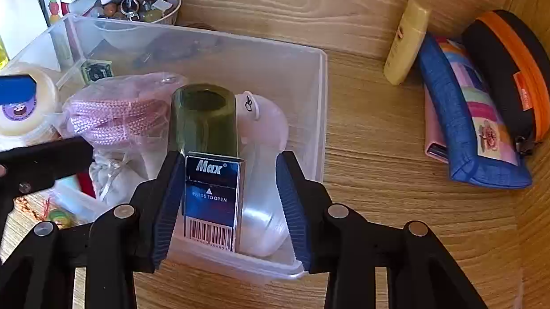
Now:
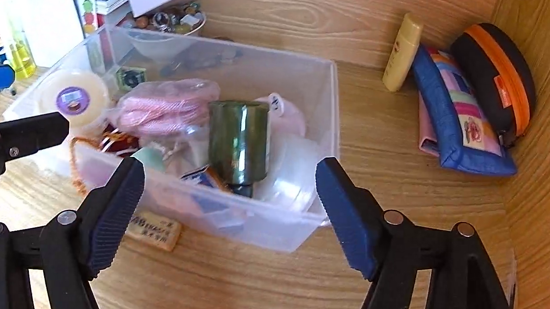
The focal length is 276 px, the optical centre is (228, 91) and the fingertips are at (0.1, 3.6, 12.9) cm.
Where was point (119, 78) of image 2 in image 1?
[85, 73]
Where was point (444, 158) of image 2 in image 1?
[455, 170]
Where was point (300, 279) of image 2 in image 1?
out of view
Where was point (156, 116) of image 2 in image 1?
[101, 122]
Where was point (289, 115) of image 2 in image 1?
[267, 117]
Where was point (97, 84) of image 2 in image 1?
[46, 83]
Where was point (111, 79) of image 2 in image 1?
[76, 74]
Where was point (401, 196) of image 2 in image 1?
[402, 212]
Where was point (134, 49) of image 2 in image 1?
[104, 40]
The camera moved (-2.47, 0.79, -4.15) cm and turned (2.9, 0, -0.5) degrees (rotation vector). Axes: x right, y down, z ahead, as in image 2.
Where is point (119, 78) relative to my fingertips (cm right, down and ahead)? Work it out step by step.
Match in image 1: (85, 73)
Lens distortion: too large to triangulate
Depth by eye ≈ 31.2 cm
Right of the camera ≈ -13.0 cm
Down from the camera ≈ -1.6 cm
From the fingertips = (right, down, depth) - fingertips = (-13.0, -1.6, 31.2) - (0.1, 3.6, 12.9) = (-13.1, -5.2, 18.3) cm
Would the fingertips close on that exact spot? no
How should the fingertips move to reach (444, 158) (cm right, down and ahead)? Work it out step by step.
Match in image 1: (455, 170)
Lens distortion: too large to triangulate
Depth by eye ≈ 19.0 cm
Right of the camera ≈ 19.9 cm
Down from the camera ≈ 6.2 cm
From the fingertips = (right, down, depth) - fingertips = (19.9, 6.2, 19.0) - (0.1, 3.6, 12.9) = (19.8, 2.6, 6.1) cm
Would the fingertips close on that exact spot? no
